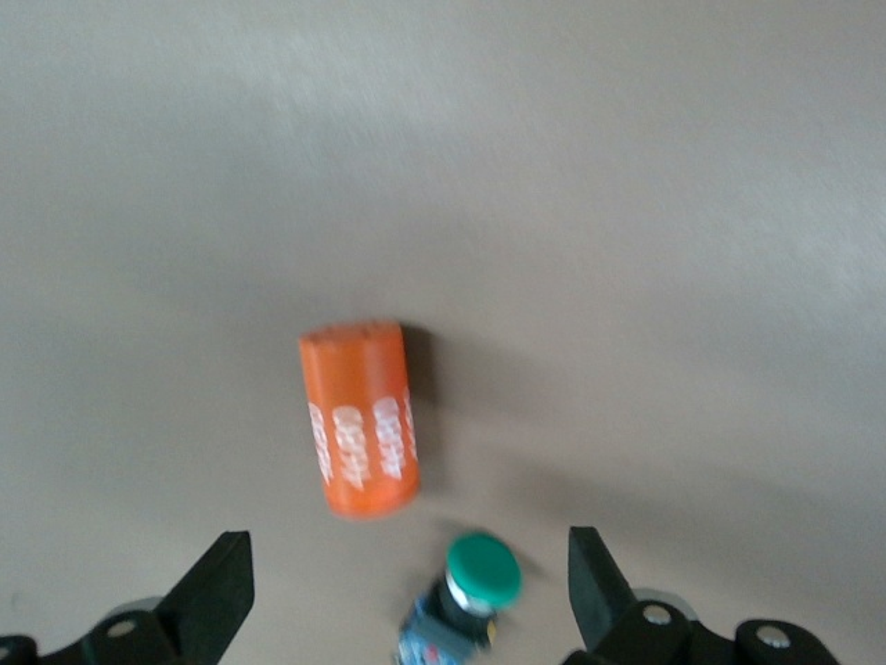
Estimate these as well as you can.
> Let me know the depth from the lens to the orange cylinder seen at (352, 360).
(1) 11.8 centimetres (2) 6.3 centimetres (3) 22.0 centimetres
(3)
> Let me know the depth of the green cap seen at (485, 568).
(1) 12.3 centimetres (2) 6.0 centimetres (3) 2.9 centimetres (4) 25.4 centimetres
(4)
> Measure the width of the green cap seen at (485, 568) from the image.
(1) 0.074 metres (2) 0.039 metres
(2)
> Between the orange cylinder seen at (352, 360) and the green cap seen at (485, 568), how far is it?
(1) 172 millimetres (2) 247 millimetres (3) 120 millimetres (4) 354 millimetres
(3)
